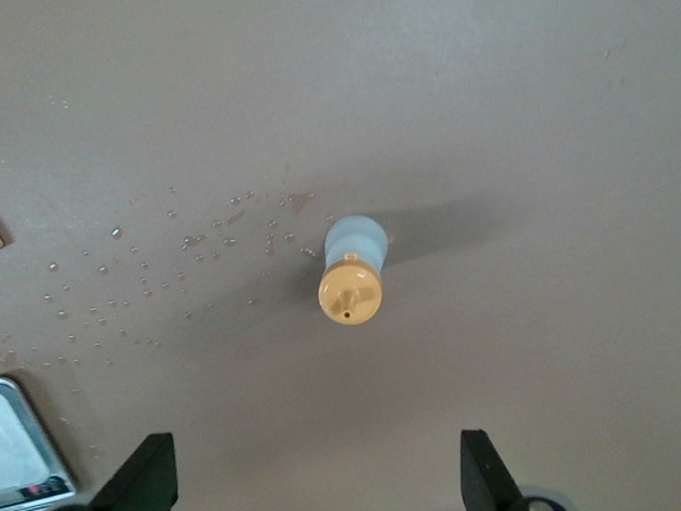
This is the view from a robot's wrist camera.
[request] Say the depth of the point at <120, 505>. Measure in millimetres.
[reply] Roughly 114 mm.
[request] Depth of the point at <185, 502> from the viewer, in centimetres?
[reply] It's about 68.0 cm away.
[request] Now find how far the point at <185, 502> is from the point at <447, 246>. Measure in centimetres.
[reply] I get 51.3 cm.
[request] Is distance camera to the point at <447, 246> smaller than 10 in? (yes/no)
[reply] No
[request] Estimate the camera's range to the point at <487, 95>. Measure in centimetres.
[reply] About 49.9 cm from the camera.
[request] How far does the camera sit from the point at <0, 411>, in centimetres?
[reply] Somewhere near 60.7 cm.
